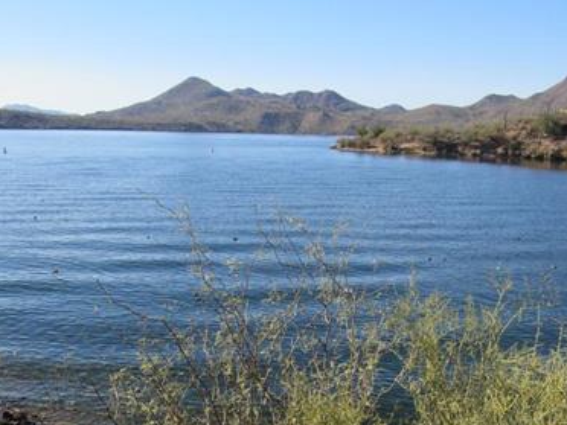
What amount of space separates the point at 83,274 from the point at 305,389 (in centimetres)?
2062

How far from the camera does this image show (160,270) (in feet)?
87.5

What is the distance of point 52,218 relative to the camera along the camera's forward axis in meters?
40.1

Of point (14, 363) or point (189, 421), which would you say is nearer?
point (189, 421)

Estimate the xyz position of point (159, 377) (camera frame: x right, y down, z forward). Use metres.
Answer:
(-1.36, 1.80, 7.67)

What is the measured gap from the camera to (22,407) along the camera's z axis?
15.0 m

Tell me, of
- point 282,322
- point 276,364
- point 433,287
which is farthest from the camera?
point 433,287

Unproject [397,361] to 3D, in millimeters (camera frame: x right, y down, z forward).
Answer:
(2320, 3075, 14850)

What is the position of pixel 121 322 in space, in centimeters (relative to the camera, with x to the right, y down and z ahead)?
(-474, 320, 2051)

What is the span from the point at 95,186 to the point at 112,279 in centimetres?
3368

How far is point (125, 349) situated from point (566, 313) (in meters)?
12.4

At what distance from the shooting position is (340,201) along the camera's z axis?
165 feet

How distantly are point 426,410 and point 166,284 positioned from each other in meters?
19.0

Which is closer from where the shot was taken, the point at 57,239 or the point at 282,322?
the point at 282,322

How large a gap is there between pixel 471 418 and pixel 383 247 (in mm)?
27388

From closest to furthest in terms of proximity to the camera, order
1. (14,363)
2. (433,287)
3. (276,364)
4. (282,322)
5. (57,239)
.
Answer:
(282,322) < (276,364) < (14,363) < (433,287) < (57,239)

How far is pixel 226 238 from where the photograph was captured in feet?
108

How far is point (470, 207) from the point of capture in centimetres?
4805

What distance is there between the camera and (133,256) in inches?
1147

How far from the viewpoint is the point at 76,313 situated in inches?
841

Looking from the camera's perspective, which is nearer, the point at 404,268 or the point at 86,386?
the point at 86,386

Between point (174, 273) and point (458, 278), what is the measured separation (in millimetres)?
10351

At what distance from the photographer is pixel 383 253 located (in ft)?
102
